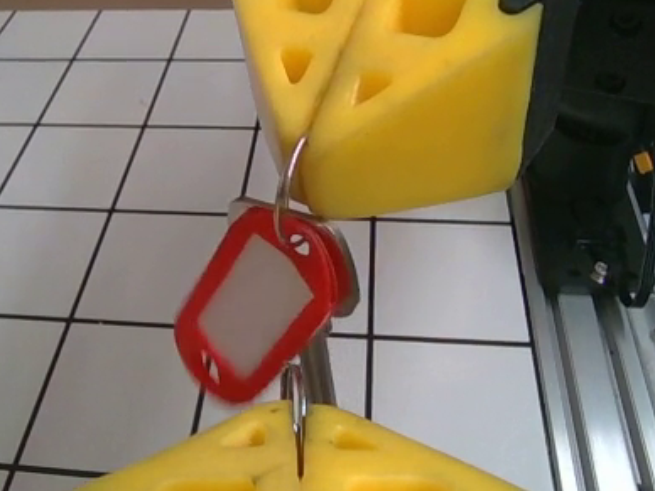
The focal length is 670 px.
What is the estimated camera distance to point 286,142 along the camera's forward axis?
9.4cm

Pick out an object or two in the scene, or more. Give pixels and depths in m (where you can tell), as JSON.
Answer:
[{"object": "key", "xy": [257, 321], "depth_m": 0.103}, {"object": "keyring", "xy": [286, 186]}]

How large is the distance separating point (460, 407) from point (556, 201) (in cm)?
16.8

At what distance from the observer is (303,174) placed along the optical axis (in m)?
0.096

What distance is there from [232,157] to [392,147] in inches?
17.95

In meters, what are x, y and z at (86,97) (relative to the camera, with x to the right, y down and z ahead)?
(-0.223, -0.138, 0.599)

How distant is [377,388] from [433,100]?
332 mm

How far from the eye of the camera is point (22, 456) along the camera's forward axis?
383 mm

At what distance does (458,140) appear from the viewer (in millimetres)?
101

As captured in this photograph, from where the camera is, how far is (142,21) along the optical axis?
2.232 feet

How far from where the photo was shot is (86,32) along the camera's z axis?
2.196ft

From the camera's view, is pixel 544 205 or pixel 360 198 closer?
pixel 360 198

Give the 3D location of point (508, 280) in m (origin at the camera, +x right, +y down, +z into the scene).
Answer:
(0.120, 0.023, 0.456)

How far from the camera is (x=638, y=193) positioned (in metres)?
0.504

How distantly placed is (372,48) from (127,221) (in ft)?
1.419

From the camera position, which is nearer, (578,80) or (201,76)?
(578,80)

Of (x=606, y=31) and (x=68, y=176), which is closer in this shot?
(x=606, y=31)

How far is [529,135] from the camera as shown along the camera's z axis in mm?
111
